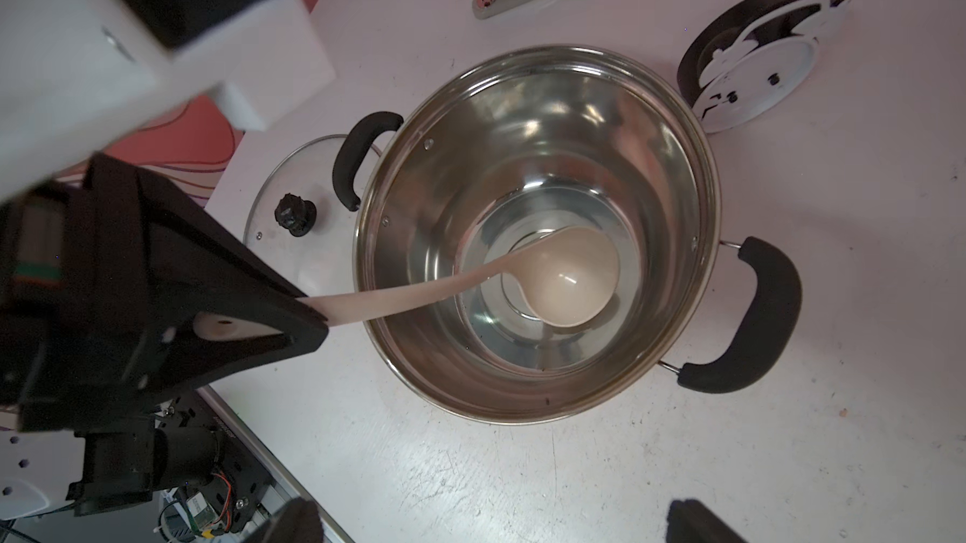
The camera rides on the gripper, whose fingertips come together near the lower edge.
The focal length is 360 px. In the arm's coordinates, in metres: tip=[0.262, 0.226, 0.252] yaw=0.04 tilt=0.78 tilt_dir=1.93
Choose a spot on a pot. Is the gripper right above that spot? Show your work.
Pot: pixel (555, 139)
Where the gripper would land: (583, 451)
Gap right in the picture ≈ -0.005 m
Gap up in the picture ≈ 0.252 m
Picture right, in the arm's axes = (cos(yaw), sin(yaw)) = (cos(0.04), sin(0.04)) = (0.999, 0.040)
Picture up, in the arm's axes = (-sin(yaw), cos(yaw)) = (-0.040, 0.999)
Move = gap right × picture right + gap up × picture up = -0.005 × (0.999, 0.040) + 0.252 × (-0.040, 0.999) = (-0.015, 0.252) m
Target = tip + move = (0.262, 0.226) + (-0.015, 0.252) = (0.247, 0.478) m
Length of the move = √((-0.015)² + 0.252²) = 0.252 m
Lined up (within 0.02 m)? 0.252 ≥ 0.02, so no
